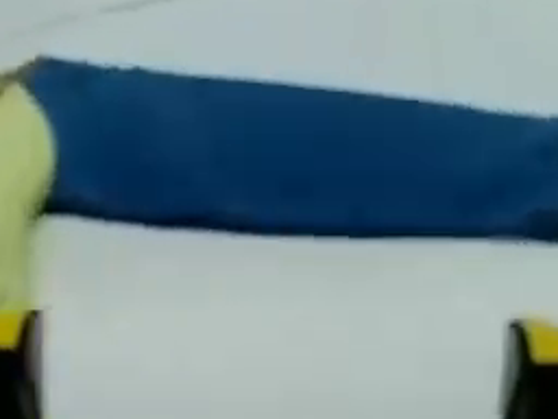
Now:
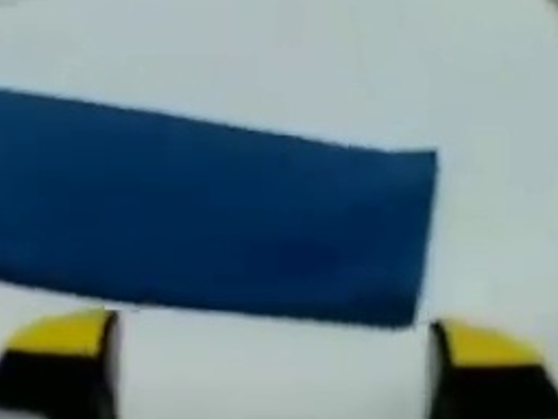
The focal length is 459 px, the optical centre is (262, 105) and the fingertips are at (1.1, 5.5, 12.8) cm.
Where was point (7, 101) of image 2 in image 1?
[183, 84]
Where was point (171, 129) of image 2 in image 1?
[351, 102]
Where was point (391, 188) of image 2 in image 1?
[543, 146]
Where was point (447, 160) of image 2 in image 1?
out of view
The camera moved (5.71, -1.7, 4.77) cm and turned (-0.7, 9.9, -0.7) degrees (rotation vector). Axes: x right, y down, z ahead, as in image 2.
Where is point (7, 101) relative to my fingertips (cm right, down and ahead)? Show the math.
Same point in image 1: (183, 84)
Lens distortion: too large to triangulate
Depth by eye ≈ 27.2 cm
Right of the camera ≈ -17.0 cm
Down from the camera ≈ -0.3 cm
From the fingertips = (right, down, depth) - fingertips = (-17.0, -0.3, 27.2) - (1.1, 5.5, 12.8) = (-18.1, -5.8, 14.4) cm
Between the fingers? no
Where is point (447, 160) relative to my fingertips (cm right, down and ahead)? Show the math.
Same point in image 1: out of view, so can't triangulate
Depth by eye ≈ 20.8 cm
Right of the camera ≈ 8.9 cm
Down from the camera ≈ 2.6 cm
From the fingertips = (right, down, depth) - fingertips = (8.9, 2.6, 20.8) - (1.1, 5.5, 12.8) = (7.8, -2.9, 8.0) cm
Between the fingers? no
